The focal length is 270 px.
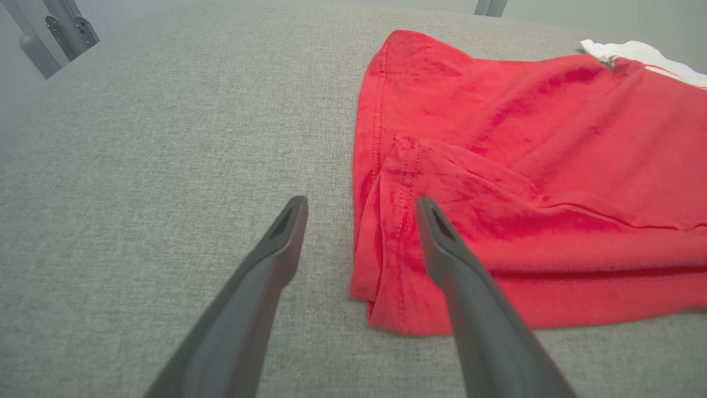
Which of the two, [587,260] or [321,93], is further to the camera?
[321,93]

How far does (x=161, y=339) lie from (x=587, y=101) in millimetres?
306

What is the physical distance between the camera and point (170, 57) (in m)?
0.238

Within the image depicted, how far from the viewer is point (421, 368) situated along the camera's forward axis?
4.46 inches

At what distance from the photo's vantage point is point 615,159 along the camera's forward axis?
17.2 cm

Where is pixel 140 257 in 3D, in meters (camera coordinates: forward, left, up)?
(0.127, 0.105, -0.034)

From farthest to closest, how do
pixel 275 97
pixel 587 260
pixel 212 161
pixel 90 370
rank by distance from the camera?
pixel 275 97
pixel 212 161
pixel 587 260
pixel 90 370

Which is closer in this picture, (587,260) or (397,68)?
(587,260)

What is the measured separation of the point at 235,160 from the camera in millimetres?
162

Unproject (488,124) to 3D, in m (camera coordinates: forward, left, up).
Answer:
(0.177, -0.088, 0.042)

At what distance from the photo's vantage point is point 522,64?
0.739 ft

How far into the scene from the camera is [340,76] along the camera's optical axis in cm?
22.2

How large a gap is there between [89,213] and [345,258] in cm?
13.9

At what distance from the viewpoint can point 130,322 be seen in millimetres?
112

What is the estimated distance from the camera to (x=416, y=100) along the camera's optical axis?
0.647 ft

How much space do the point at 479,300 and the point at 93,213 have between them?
0.608 ft

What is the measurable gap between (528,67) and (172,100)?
0.282 metres

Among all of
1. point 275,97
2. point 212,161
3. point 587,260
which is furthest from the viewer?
point 275,97

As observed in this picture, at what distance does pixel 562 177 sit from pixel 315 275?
15.6cm

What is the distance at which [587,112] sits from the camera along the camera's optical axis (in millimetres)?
188

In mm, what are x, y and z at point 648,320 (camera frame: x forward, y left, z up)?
(128, -149, -68)

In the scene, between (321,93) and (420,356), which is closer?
(420,356)

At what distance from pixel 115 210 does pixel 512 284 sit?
20.8cm
